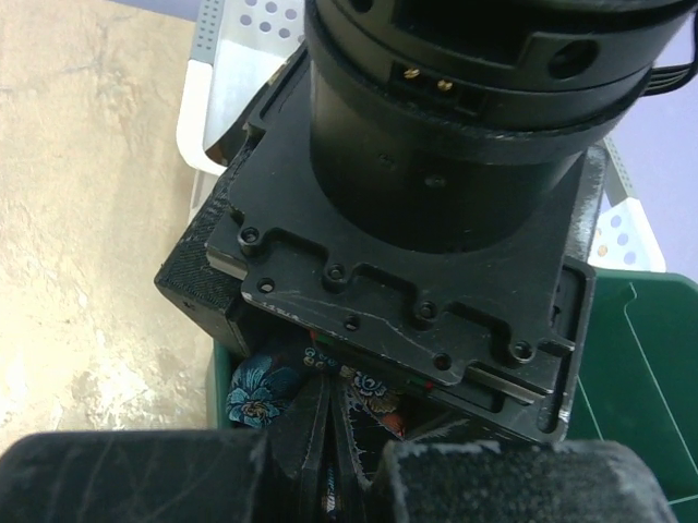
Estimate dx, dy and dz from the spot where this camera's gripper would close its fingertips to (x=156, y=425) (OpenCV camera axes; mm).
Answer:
(-83, 38, 69)

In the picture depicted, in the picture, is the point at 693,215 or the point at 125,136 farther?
the point at 693,215

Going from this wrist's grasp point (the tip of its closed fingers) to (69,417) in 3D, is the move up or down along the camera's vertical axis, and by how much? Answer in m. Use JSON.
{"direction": "down", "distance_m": 0.031}

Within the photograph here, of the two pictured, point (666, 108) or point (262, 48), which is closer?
point (262, 48)

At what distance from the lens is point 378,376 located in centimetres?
11.3

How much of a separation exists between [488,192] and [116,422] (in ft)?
0.651

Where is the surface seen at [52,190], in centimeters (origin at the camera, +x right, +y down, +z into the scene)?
(-15.9, -3.8, 24.8)

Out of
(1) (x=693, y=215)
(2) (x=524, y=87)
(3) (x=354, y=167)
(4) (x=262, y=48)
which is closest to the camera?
(2) (x=524, y=87)

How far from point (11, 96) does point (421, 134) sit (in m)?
0.292

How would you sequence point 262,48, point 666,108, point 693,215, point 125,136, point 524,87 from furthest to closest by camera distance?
point 666,108
point 693,215
point 262,48
point 125,136
point 524,87

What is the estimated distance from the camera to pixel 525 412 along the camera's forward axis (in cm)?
10.5

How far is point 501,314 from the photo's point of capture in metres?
0.098

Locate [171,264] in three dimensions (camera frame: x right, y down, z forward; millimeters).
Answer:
(-47, 1, 124)

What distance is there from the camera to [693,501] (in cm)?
24.1

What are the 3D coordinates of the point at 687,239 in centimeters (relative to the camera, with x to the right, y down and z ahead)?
(27.9, -1.8, 39.4)

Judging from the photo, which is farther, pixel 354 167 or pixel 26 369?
pixel 26 369

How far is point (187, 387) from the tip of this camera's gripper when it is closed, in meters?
0.113

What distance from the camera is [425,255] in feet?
0.338

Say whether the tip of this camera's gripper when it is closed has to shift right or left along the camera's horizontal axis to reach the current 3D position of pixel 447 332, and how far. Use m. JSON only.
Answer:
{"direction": "right", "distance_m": 0.027}

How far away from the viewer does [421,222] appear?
0.307 feet

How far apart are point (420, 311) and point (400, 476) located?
0.069 meters

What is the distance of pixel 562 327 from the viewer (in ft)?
0.381

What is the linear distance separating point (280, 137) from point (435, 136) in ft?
0.172

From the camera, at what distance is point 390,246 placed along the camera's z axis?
0.103m

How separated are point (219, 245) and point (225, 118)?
208mm

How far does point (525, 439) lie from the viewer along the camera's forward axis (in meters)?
0.104

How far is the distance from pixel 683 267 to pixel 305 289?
0.408 m
